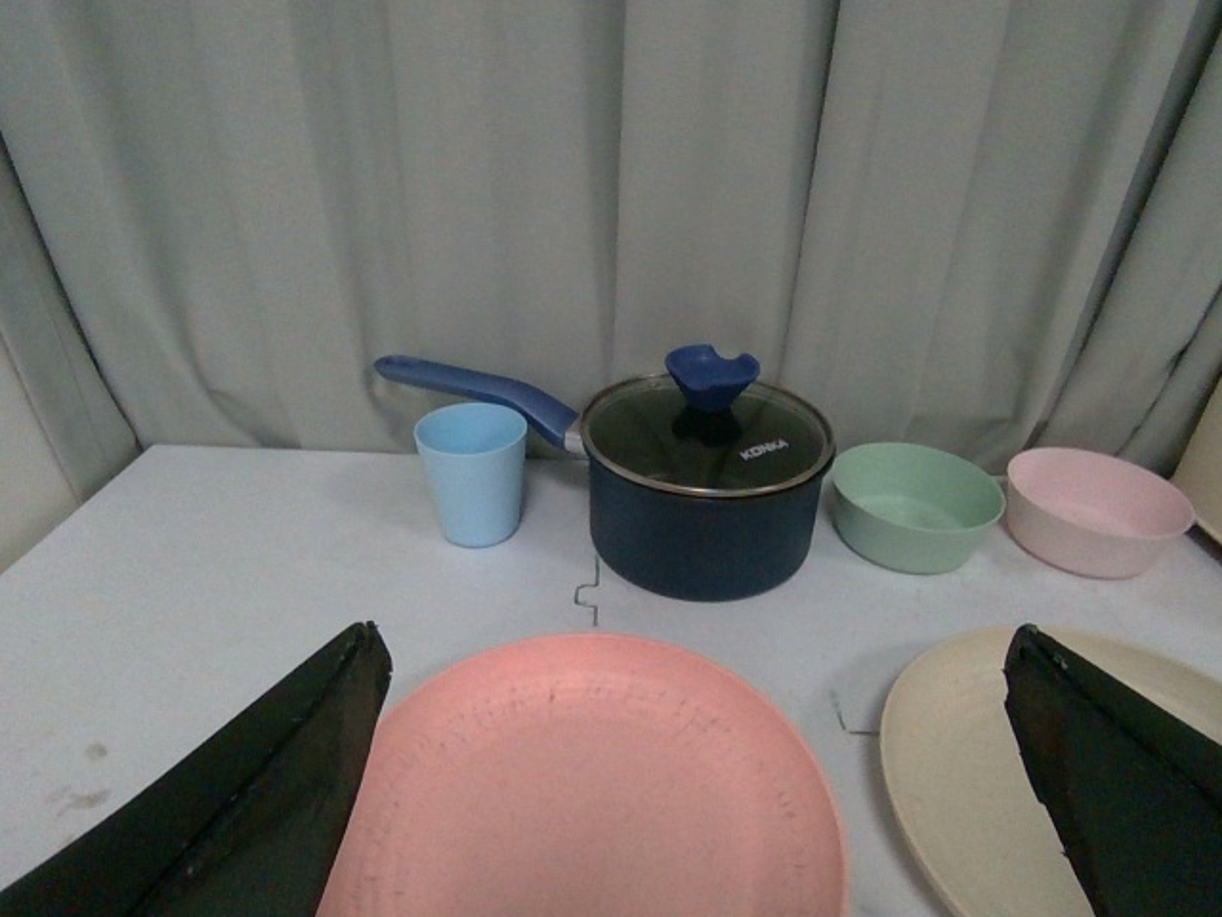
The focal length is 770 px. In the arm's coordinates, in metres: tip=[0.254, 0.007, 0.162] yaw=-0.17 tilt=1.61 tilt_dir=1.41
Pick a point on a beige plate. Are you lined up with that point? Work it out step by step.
Beige plate: at (940, 696)
Where the gripper would land if it went straight down: below the picture
Error right in the picture ≈ 0.181 m
Error up in the picture ≈ 0.231 m
Picture right, in the arm's axes = (cos(yaw), sin(yaw)) = (cos(-0.17), sin(-0.17)) = (0.986, -0.169)
Picture up, in the arm's axes = (-sin(yaw), cos(yaw)) = (0.169, 0.986)
Move = error right × picture right + error up × picture up = 0.181 × (0.986, -0.169) + 0.231 × (0.169, 0.986) = (0.218, 0.197) m
Target = tip + move = (0.254, 0.007) + (0.218, 0.197) = (0.472, 0.204) m
Distance to move = √(0.218² + 0.197²) = 0.294 m
Lined up (within 0.02 m)? 0.294 ≥ 0.02, so no
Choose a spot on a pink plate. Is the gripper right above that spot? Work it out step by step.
Pink plate: at (566, 774)
Where the gripper would land if it went straight down: below the picture
Error right in the picture ≈ -0.022 m
Error up in the picture ≈ 0.187 m
Picture right, in the arm's axes = (cos(yaw), sin(yaw)) = (cos(-0.17), sin(-0.17)) = (0.986, -0.169)
Picture up, in the arm's axes = (-sin(yaw), cos(yaw)) = (0.169, 0.986)
Move = error right × picture right + error up × picture up = -0.022 × (0.986, -0.169) + 0.187 × (0.169, 0.986) = (0.010, 0.188) m
Target = tip + move = (0.254, 0.007) + (0.010, 0.188) = (0.264, 0.195) m
Distance to move = √(0.010² + 0.188²) = 0.188 m
Lined up (within 0.02 m)? 0.188 ≥ 0.02, so no
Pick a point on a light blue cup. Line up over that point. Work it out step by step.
Light blue cup: at (464, 463)
Where the gripper would land if it went straight down: below the picture
Error right in the picture ≈ -0.099 m
Error up in the picture ≈ 0.366 m
Picture right, in the arm's axes = (cos(yaw), sin(yaw)) = (cos(-0.17), sin(-0.17)) = (0.986, -0.169)
Picture up, in the arm's axes = (-sin(yaw), cos(yaw)) = (0.169, 0.986)
Move = error right × picture right + error up × picture up = -0.099 × (0.986, -0.169) + 0.366 × (0.169, 0.986) = (-0.036, 0.378) m
Target = tip + move = (0.254, 0.007) + (-0.036, 0.378) = (0.218, 0.385) m
Distance to move = √((-0.036)² + 0.378²) = 0.380 m
Lined up before moving (within 0.02 m)? 0.380 ≥ 0.02, so no
